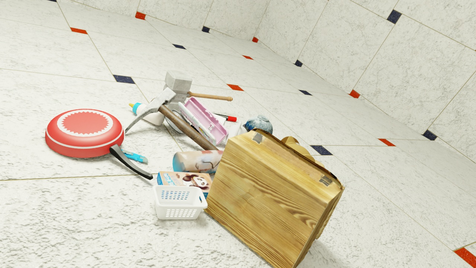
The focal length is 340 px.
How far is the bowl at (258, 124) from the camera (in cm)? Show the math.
Edges: (243, 125), (272, 128)
Actual size parallel to the image plane ≈ 11.6 cm
Apparent size = √((272 − 243)² + (128 − 125)²) = 29 px
Distance from the camera = focal length × actual size / apparent size = 340 × 11.6 / 29 = 136.0 cm
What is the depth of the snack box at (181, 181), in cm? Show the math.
Edges: (158, 172), (210, 187)
Actual size parallel to the image plane ≈ 14.8 cm
Apparent size = √((210 − 158)² + (187 − 172)²) = 54 px
Distance from the camera = focal length × actual size / apparent size = 340 × 14.8 / 54 = 93.2 cm
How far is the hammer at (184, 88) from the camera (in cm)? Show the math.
Edges: (168, 70), (231, 101)
Actual size parallel to the image plane ≈ 29.0 cm
Apparent size = √((231 − 168)² + (101 − 70)²) = 70 px
Distance from the camera = focal length × actual size / apparent size = 340 × 29.0 / 70 = 140.9 cm
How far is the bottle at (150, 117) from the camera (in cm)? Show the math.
Edges: (128, 103), (163, 122)
Actual size parallel to the image plane ≈ 14.2 cm
Apparent size = √((163 − 128)² + (122 − 103)²) = 40 px
Distance from the camera = focal length × actual size / apparent size = 340 × 14.2 / 40 = 120.7 cm
